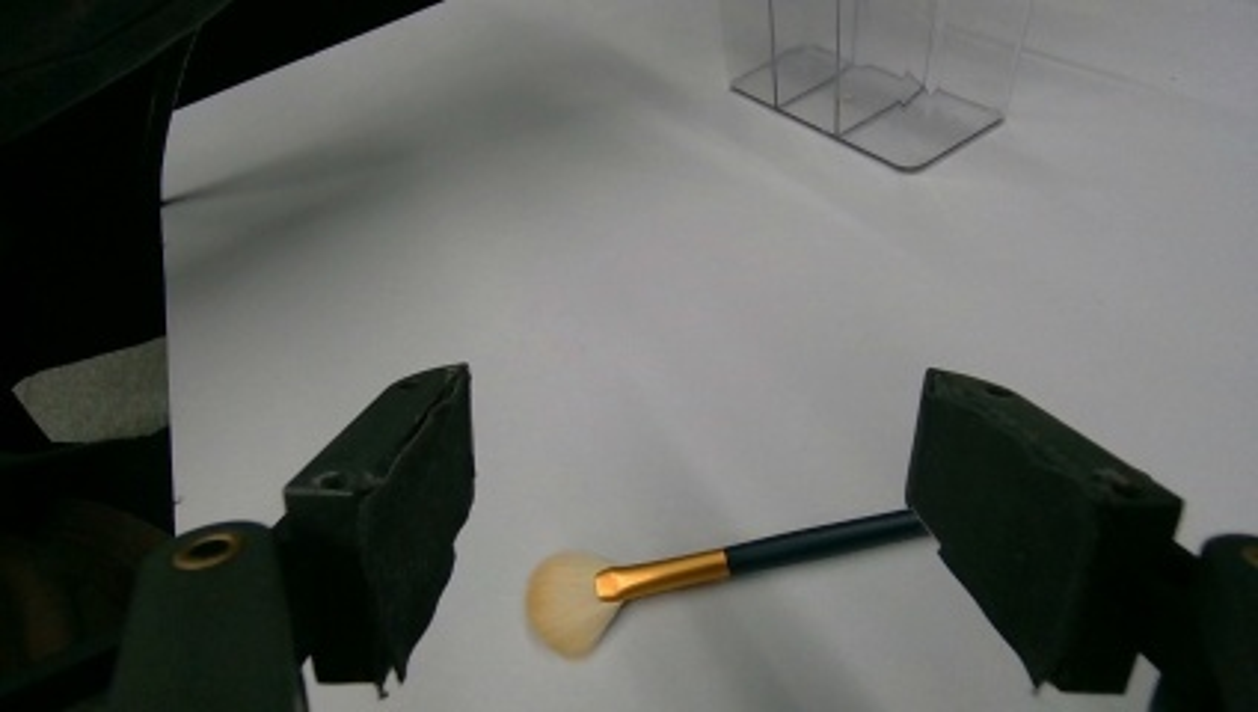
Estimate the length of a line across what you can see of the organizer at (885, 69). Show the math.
Physical span ~ 12.9 cm
Opposite edges: (731, 86), (1013, 86)
Span in the image = 1013 - 731 = 282 px
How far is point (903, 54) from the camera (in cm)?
23.3
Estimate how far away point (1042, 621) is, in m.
0.072
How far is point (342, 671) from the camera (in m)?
0.070
